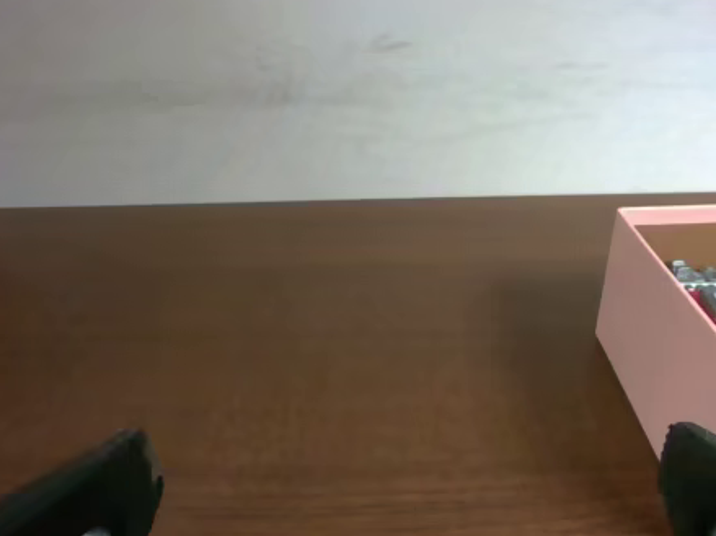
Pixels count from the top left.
From the camera, pixel 237,193 is more distant than pixel 408,502 by 38.0cm.
The direct distance between pixel 408,502 and pixel 525,43 works out to 45.8cm.
The z-distance from the camera to pixel 596,2 is 49.8cm.
